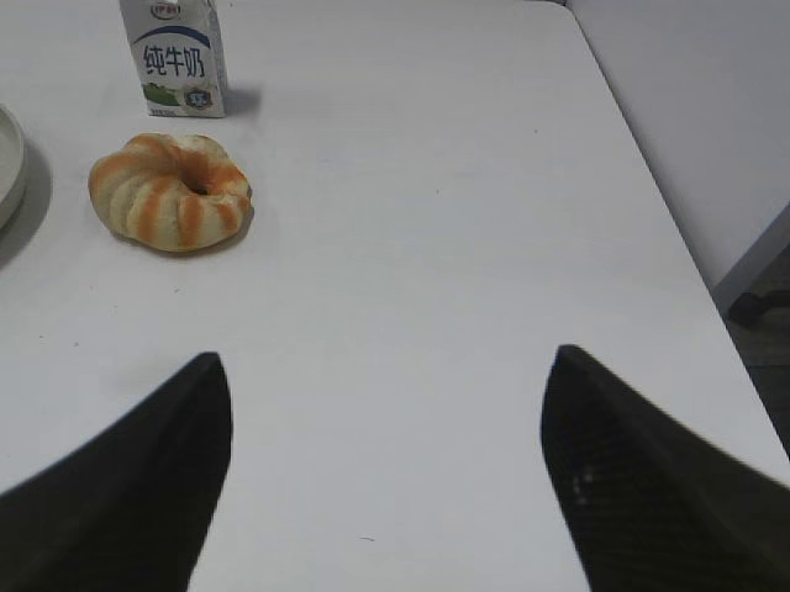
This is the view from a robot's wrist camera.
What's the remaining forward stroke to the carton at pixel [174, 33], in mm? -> 412 millimetres
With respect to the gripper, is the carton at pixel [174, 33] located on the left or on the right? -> left
